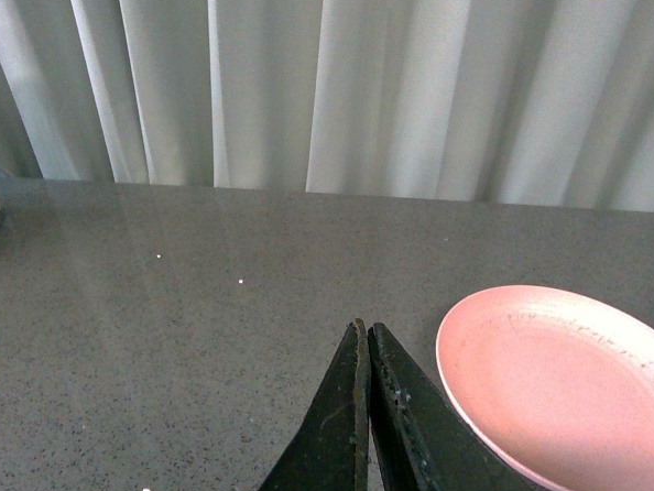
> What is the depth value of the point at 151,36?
approximately 58.5 cm
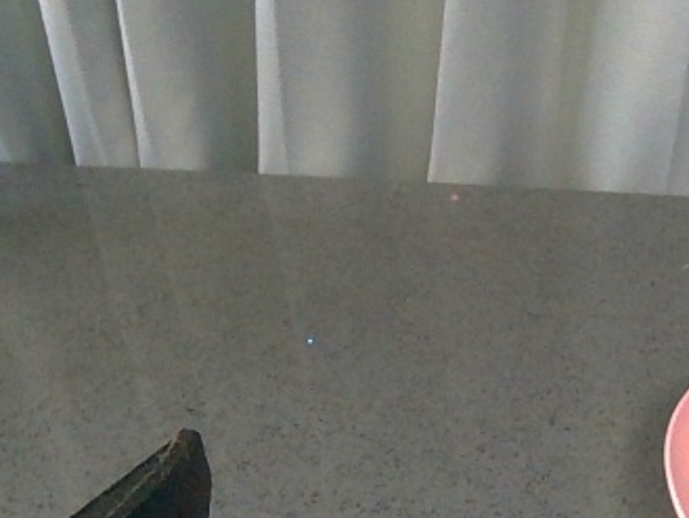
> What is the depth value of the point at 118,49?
approximately 74.4 cm
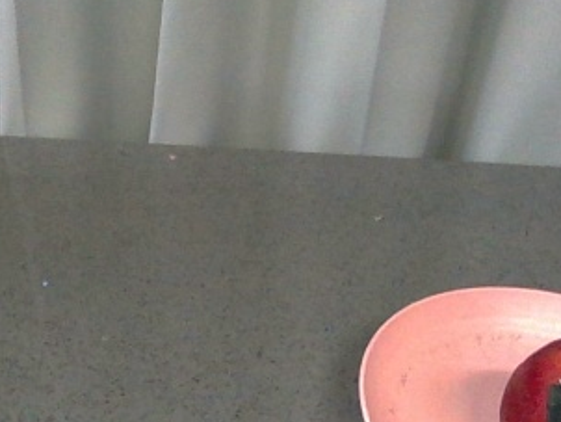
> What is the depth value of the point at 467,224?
approximately 63.9 cm
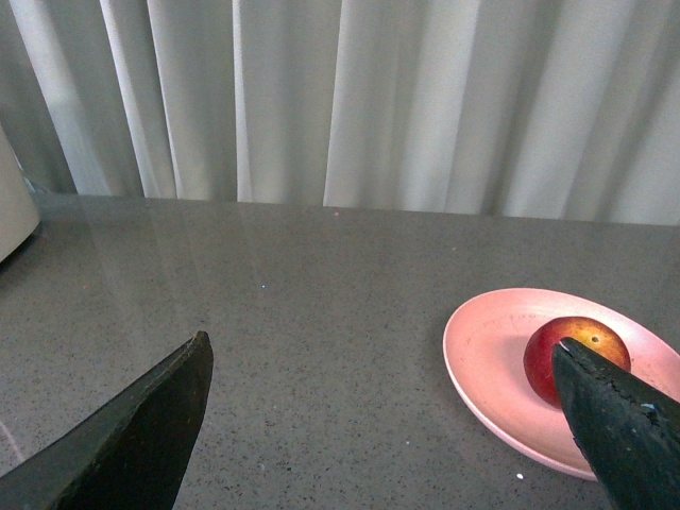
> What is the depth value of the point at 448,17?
approximately 55.8 cm
